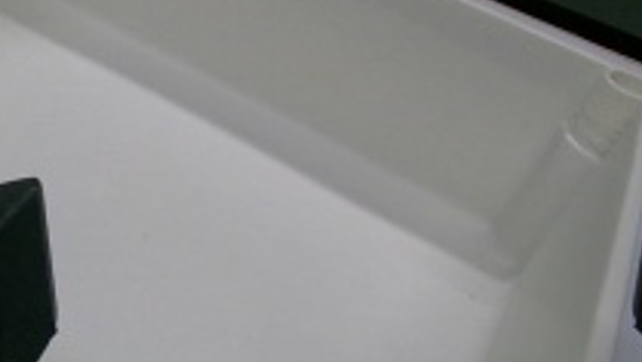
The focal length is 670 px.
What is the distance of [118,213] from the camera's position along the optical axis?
8.98 inches

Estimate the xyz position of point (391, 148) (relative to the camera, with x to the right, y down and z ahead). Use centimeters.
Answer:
(2.8, -1.3, 27.5)

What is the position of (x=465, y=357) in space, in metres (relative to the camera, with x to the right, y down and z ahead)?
(0.046, 0.057, 0.221)

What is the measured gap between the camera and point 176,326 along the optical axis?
0.656 ft

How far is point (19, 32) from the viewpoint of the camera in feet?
0.963

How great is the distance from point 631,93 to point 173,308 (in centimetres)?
16.0

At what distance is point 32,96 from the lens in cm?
26.2

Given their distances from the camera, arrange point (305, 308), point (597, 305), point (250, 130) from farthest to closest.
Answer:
point (250, 130), point (305, 308), point (597, 305)

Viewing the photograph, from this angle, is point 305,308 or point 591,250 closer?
point 591,250

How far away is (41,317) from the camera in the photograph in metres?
0.087

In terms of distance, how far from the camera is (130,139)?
25.8 cm

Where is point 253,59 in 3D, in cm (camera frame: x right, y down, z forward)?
(-2.9, -5.2, 28.5)

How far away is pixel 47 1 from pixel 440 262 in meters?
0.223

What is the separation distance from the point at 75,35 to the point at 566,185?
0.725 feet

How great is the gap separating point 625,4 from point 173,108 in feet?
5.832

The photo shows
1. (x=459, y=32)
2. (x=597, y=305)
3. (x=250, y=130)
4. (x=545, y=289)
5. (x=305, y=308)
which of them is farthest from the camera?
(x=250, y=130)

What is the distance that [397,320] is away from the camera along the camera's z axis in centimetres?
22.5

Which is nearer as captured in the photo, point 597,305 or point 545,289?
point 597,305

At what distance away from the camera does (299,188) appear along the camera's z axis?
0.262 meters

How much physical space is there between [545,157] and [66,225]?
0.169 metres

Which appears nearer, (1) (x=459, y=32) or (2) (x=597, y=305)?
(2) (x=597, y=305)

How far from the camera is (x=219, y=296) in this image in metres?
0.213

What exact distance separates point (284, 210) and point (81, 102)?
0.314 feet
